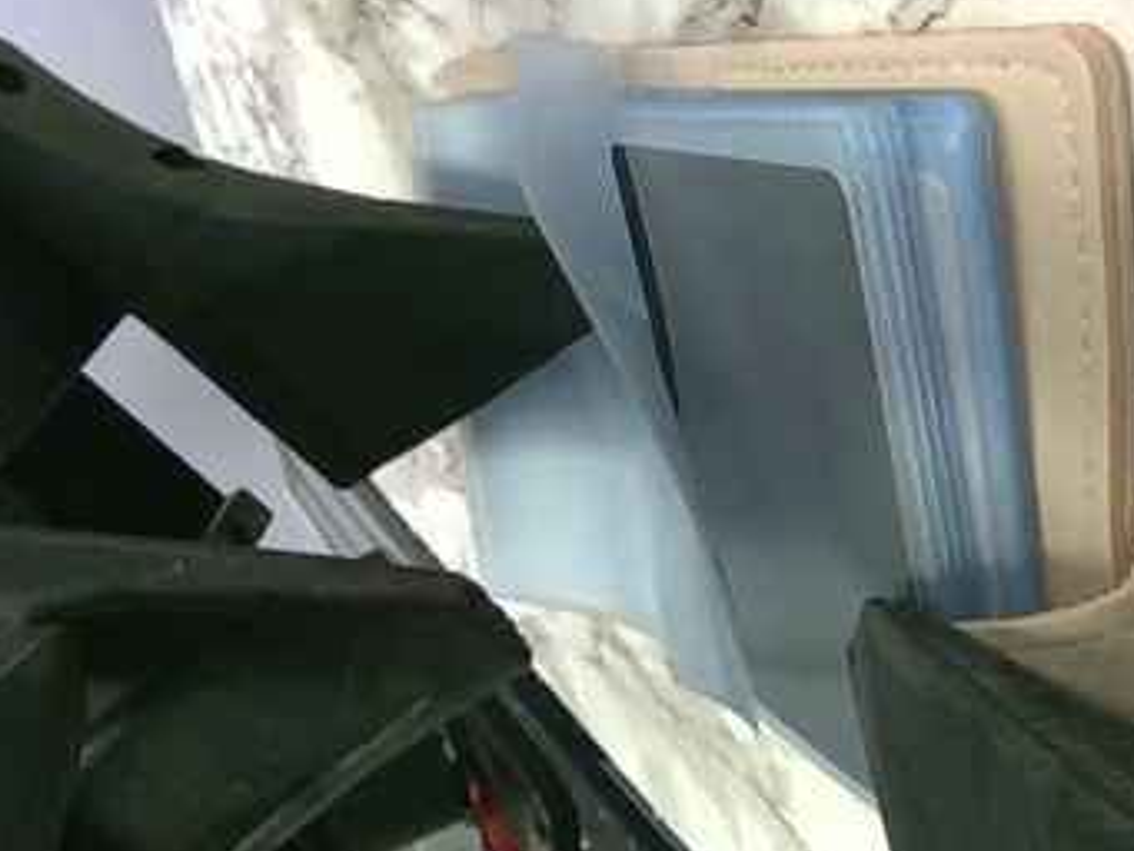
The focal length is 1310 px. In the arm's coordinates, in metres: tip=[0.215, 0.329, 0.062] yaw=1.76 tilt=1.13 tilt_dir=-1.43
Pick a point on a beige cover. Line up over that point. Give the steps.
Beige cover: pixel (1129, 636)
Where the gripper would land: (474, 631)
Offset right in the image: about 0.045 m
Offset up in the image: about 0.028 m
Image right, in the arm's axes = (cos(yaw), sin(yaw)) = (cos(1.76), sin(1.76)) = (-0.188, 0.982)
Image up, in the arm's axes = (-sin(yaw), cos(yaw)) = (-0.982, -0.188)
Move = offset right * image right + offset up * image up = 0.045 * (-0.188, 0.982) + 0.028 * (-0.982, -0.188) = (-0.036, 0.039) m
Goal = tip + move = (0.215, 0.329) + (-0.036, 0.039) = (0.179, 0.368) m
Length of the move = sqrt((-0.036)^2 + 0.039^2) = 0.053 m
Lined up to begin with (within 0.02 m)? 0.053 >= 0.02, so no
